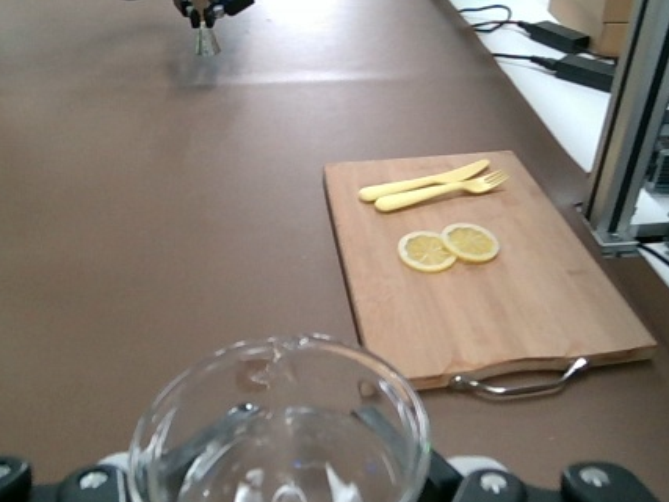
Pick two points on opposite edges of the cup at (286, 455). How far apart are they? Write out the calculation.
Physical size ≈ 6.0 cm
Edges: (129, 455), (428, 455)
Size in the image = 428 - 129 = 299 px
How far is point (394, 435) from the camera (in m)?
0.130
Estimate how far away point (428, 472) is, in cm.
11.7
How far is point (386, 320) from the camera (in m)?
0.517
